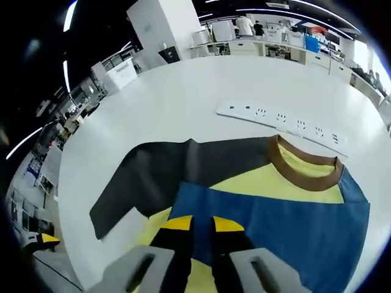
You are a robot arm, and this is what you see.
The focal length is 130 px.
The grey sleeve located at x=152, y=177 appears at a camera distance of 0.194 meters.
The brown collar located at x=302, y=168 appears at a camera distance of 0.137 meters.
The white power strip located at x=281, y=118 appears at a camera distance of 0.203 meters.
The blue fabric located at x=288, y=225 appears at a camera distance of 0.105 meters.
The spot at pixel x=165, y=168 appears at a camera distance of 0.198 meters.
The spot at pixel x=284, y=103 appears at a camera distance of 0.228 meters.
